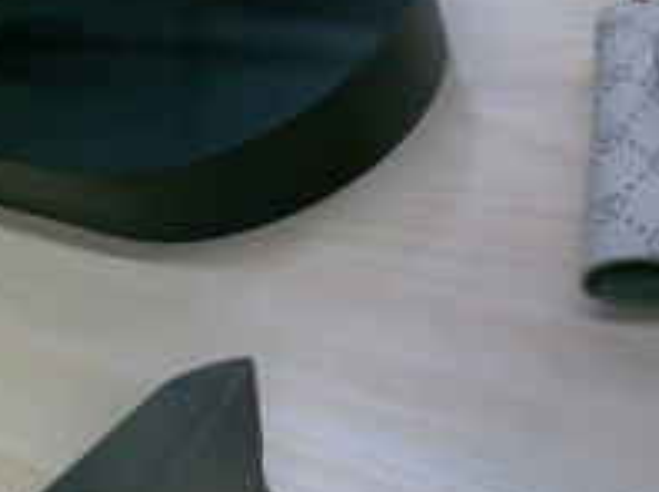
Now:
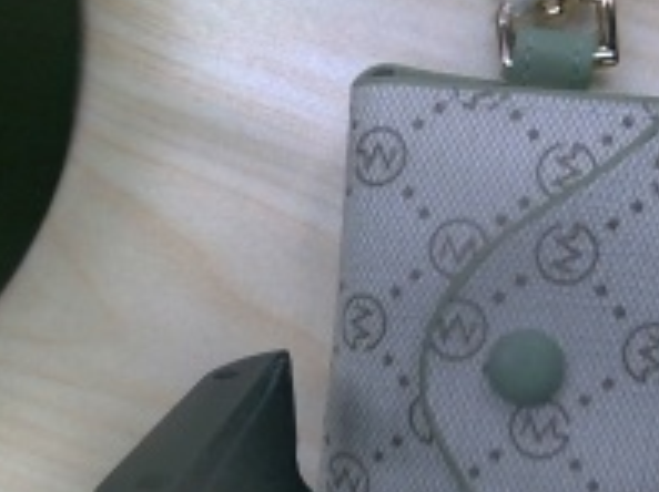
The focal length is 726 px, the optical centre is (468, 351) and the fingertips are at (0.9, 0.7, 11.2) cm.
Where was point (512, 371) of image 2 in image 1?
out of view
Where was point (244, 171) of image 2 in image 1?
[534, 94]
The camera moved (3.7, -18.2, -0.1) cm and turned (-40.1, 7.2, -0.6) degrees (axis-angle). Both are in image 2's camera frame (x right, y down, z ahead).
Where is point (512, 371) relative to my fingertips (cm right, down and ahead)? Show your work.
Same point in image 1: out of view, so can't triangulate
Depth by eye ≈ 9.7 cm
Right of the camera = (x − centre x) × depth ÷ focal length = (512 − 468) × 9.7 ÷ 726 = 0.6 cm
Down from the camera = (y − centre y) × depth ÷ focal length = (371 − 351) × 9.7 ÷ 726 = 0.3 cm
From the fingertips = (right, down, depth) − fingertips = (0.6, 0.3, 9.7) − (0.9, 0.7, 11.2) = (-0.3, -0.4, -1.5) cm
If I closed now, would that point be between the fingertips? yes
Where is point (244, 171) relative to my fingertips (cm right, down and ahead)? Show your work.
Same point in image 1: (534, 94)
Lens distortion: small
Without the rotation = (534, 94) rotated by (40.1, -7.2, 0.6) degrees = (464, -879)
Shift in y = -879 − 171 = -1050 px
Pixels from centre = -879 − 351 = -1230 px
Depth = (focal length × move down − pixels from centre × move ahead) ÷ shift = (726 × (-18.2) − (-1230) × (-0.1)) ÷ (-1050) = (-13213.2 − 123) ÷ (-1050) = -13336.2 ÷ (-1050) = 12.7 cm
Right of the camera = (x − centre x) × depth ÷ focal length = (244 − 468) × 12.7 ÷ 726 = -3.9 cm
Down from the camera = (y − centre y) × depth ÷ focal length = (171 − 351) × 12.7 ÷ 726 = -3.1 cm
From the fingertips = (right, down, depth) − fingertips = (-3.9, -3.1, 12.7) − (0.9, 0.7, 11.2) = (-4.8, -3.8, 1.5) cm
If I closed now, would that point be between the fingertips? no
